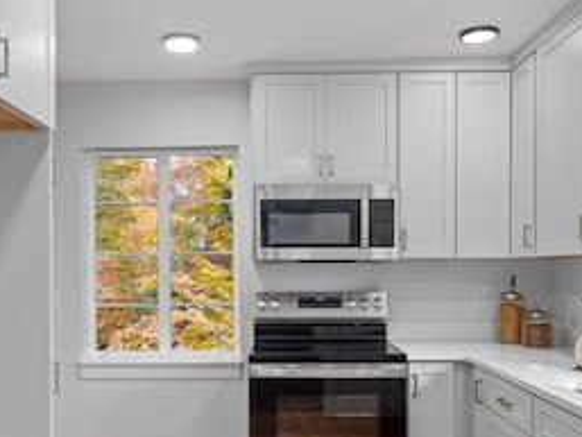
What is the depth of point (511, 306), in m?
3.844
